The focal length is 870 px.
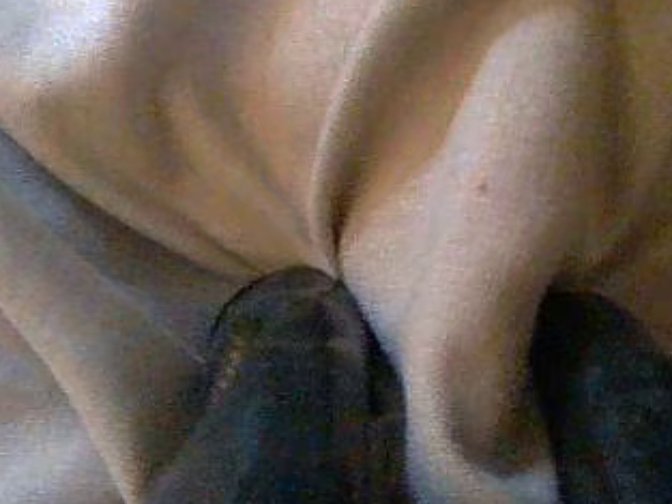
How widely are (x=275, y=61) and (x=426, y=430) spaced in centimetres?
3.6

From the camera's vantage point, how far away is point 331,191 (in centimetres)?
8.3

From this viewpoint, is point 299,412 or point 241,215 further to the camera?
point 241,215

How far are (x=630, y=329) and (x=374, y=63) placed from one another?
0.103ft

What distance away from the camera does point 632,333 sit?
0.237 ft

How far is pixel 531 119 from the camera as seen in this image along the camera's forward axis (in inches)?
2.74

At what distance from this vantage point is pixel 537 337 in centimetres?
7.7

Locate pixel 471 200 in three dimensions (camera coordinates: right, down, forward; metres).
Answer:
(0.011, -0.004, 0.073)

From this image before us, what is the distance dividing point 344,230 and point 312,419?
0.085 feet

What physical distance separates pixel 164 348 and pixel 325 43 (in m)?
0.034

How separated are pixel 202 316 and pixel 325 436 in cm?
3.2

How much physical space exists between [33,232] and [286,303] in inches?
1.03

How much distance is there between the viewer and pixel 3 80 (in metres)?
0.081

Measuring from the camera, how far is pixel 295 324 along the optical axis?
75 mm

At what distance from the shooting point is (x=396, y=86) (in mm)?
75

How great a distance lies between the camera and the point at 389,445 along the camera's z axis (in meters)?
0.076

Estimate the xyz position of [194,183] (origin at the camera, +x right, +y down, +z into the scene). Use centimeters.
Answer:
(-1.4, -0.7, 8.9)

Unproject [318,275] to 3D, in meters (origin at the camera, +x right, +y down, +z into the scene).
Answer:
(-0.002, 0.002, 0.088)

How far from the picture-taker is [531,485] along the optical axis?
0.072 m

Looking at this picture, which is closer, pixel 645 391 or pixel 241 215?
pixel 645 391
